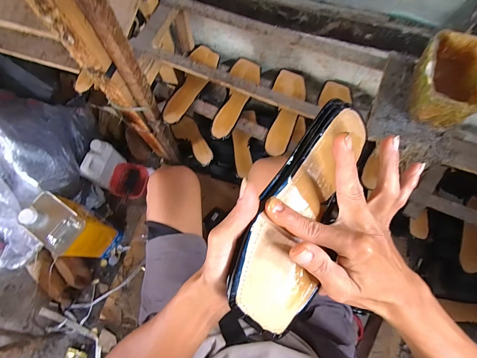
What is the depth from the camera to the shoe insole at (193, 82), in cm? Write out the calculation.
Edge pixels: (210, 49), (165, 122)
Physical size across the view ~ 23.0 cm
Size in pixels = sqrt((210 - 165)**2 + (122 - 49)**2) = 86 px
Focal length ~ 270 px
Depth = focal length * physical size / size in pixels = 270 * 23.0 / 86 = 72.2 cm
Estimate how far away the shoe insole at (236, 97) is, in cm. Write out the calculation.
Edge pixels: (253, 62), (211, 135)
Physical size across the view ~ 22.1 cm
Size in pixels = sqrt((253 - 211)**2 + (135 - 62)**2) = 84 px
Depth = focal length * physical size / size in pixels = 270 * 22.1 / 84 = 71.0 cm
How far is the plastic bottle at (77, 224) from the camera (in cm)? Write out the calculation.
Edge pixels: (29, 205), (112, 261)
Physical size across the view ~ 29.5 cm
Size in pixels = sqrt((112 - 29)**2 + (261 - 205)**2) = 100 px
Depth = focal length * physical size / size in pixels = 270 * 29.5 / 100 = 79.7 cm
